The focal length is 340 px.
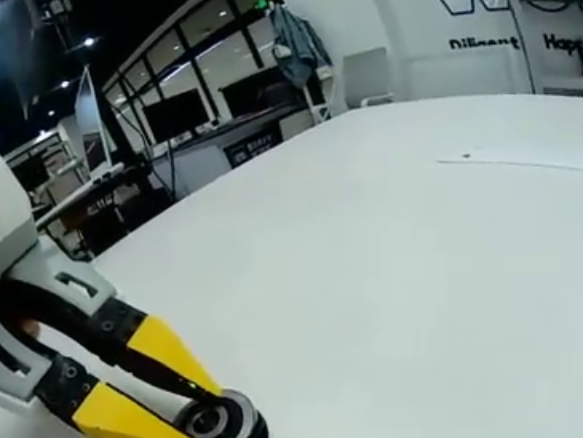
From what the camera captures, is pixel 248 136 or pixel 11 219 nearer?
pixel 11 219

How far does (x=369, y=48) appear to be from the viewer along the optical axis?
2.02m

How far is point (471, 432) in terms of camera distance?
99mm

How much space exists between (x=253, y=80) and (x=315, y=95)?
2.924ft

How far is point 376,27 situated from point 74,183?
357.3 centimetres

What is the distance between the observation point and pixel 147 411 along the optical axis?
0.344 ft

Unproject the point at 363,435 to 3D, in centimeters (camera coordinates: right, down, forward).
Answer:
(3.3, 8.5, 11.5)

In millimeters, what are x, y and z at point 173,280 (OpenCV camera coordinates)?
(-114, 58, 310)

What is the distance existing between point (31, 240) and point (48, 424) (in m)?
0.14

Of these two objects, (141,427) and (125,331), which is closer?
(141,427)

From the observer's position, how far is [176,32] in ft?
11.63

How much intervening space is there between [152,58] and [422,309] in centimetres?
472.9

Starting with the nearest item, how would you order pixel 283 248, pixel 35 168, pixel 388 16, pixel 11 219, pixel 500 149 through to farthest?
pixel 11 219, pixel 283 248, pixel 500 149, pixel 388 16, pixel 35 168

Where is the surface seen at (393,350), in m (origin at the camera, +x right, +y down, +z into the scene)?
(0.053, 0.062, 0.153)

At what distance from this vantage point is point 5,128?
317.3cm

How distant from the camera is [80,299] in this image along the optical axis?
0.13 meters

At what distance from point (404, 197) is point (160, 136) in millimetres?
2364

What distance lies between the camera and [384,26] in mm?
1915

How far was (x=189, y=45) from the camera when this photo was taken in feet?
11.71

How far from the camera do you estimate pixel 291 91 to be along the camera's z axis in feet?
7.70

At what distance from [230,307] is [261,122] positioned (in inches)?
79.08

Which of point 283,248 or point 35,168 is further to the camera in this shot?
point 35,168

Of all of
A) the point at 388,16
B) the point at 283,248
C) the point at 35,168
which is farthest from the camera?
the point at 35,168
